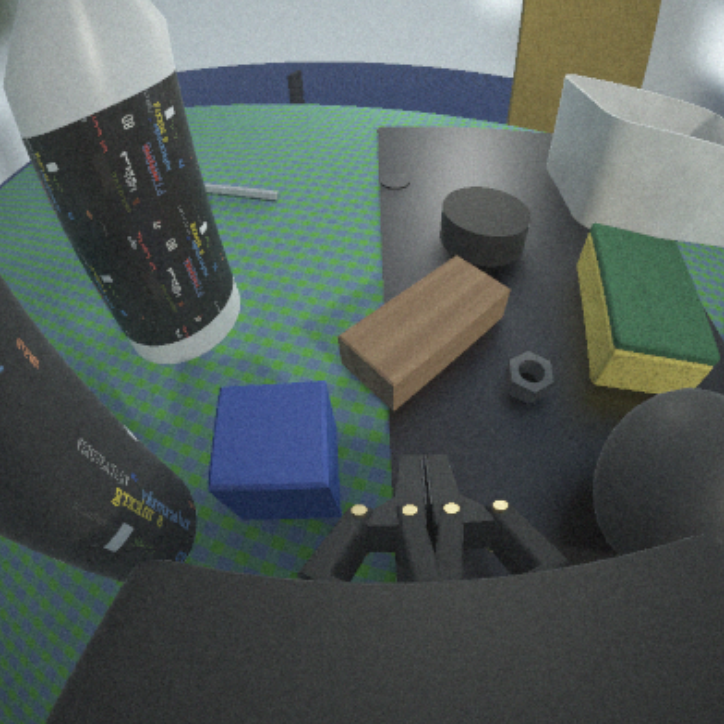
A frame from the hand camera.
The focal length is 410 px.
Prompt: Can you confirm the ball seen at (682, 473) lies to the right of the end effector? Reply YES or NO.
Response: YES

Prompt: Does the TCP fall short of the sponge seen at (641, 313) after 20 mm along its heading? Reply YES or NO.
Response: YES

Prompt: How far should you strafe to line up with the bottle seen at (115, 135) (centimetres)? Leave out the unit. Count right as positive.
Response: -10.4

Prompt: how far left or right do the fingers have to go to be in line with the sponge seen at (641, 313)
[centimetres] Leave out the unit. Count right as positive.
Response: 10.1

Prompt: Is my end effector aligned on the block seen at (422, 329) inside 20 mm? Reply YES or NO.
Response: NO

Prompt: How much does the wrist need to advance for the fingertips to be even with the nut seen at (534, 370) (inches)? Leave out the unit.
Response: 1.5

